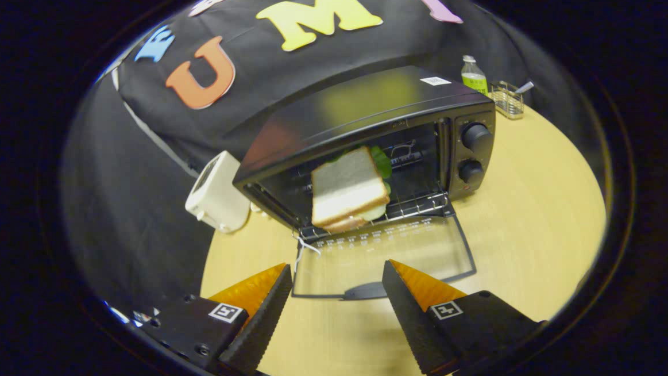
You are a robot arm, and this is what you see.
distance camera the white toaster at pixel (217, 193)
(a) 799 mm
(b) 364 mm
b
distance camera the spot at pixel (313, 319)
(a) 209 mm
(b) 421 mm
a
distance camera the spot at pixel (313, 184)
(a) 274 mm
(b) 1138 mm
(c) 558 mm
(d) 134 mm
a
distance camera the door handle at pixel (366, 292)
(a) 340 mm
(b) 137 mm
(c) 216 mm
c
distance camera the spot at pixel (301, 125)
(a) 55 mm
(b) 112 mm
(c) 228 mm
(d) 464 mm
c
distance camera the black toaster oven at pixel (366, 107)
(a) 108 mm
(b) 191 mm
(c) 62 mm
b
